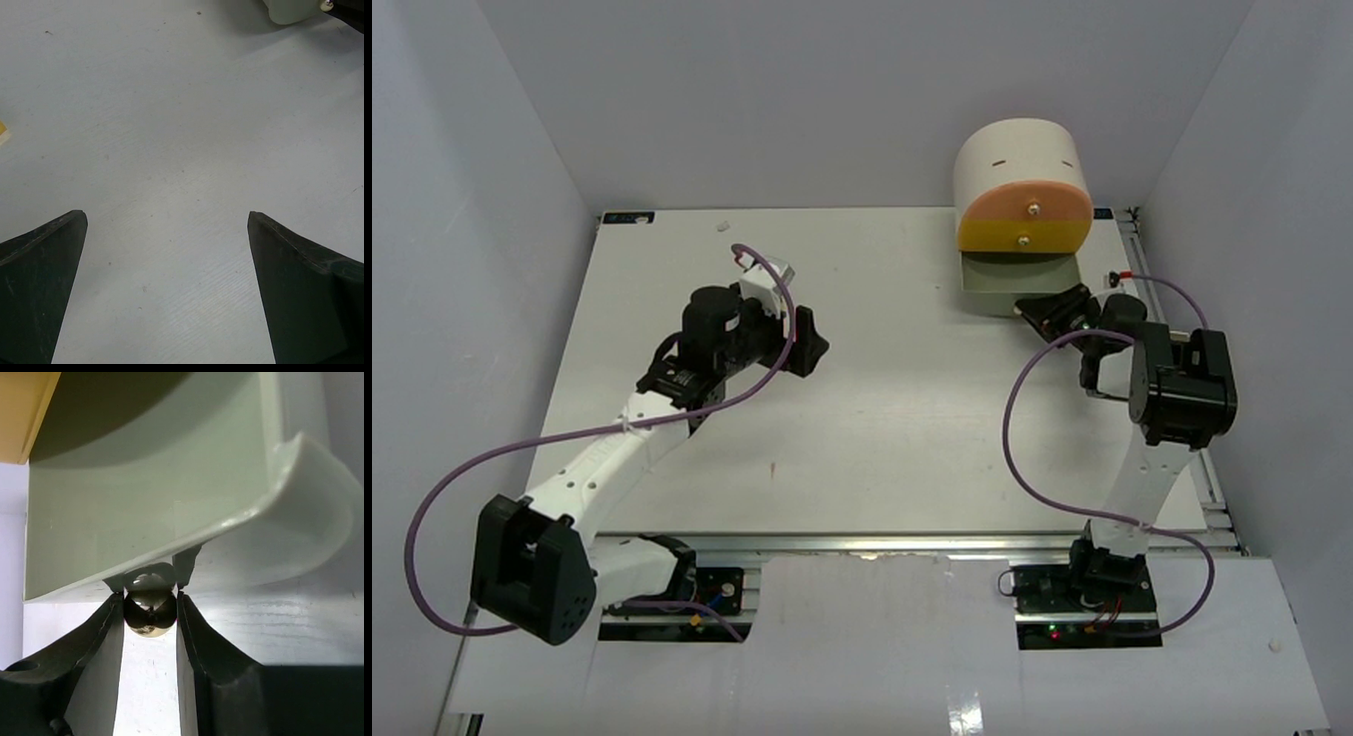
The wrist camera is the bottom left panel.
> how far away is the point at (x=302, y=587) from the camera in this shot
0.150 meters
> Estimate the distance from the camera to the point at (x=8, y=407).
0.163 meters
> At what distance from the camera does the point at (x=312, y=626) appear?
0.145 meters
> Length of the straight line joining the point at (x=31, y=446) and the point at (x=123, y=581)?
0.126 meters
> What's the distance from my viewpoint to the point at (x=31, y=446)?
0.204 meters
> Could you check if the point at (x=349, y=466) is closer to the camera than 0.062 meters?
no
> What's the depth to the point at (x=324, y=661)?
0.138 meters
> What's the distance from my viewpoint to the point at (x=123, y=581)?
0.128 meters
